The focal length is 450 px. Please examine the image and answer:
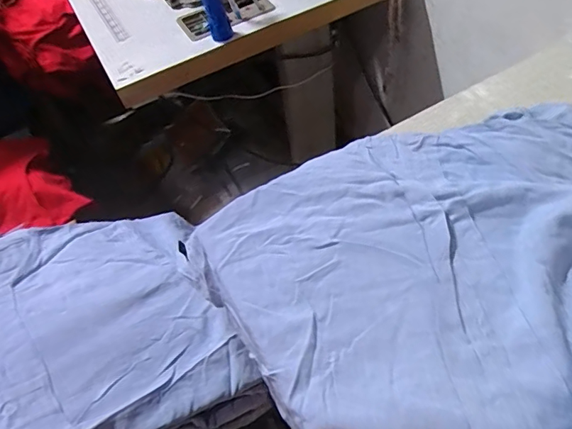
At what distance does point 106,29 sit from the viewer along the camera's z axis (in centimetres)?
76.0

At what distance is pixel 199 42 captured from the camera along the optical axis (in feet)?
2.273

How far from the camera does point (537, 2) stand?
58.7 cm

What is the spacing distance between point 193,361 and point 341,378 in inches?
9.33

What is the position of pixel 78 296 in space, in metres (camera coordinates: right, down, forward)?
(-0.242, 0.094, 0.556)

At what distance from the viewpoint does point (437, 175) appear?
18.44 inches

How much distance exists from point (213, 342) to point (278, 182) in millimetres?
212

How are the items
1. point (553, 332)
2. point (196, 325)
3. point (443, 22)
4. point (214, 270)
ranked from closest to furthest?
1. point (553, 332)
2. point (214, 270)
3. point (196, 325)
4. point (443, 22)

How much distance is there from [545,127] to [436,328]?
0.248m

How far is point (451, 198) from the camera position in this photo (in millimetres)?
434

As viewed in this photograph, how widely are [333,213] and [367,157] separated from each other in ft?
0.264

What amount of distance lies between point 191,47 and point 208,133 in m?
0.878

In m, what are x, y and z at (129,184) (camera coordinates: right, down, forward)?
(-0.515, -0.105, 1.534)

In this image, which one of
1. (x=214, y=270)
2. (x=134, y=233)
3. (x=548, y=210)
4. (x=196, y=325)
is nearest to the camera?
(x=548, y=210)

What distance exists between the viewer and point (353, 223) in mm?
449

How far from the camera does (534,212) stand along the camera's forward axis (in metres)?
0.407

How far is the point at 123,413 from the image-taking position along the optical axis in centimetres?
47.6

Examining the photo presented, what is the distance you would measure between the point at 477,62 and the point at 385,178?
16.27 inches

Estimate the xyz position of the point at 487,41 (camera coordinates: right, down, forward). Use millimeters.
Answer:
(329, -281, 700)

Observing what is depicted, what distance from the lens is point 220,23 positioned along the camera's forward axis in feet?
2.211

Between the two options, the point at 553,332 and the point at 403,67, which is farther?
the point at 403,67

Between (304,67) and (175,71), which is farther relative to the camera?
(304,67)

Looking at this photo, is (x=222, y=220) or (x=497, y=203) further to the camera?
(x=222, y=220)
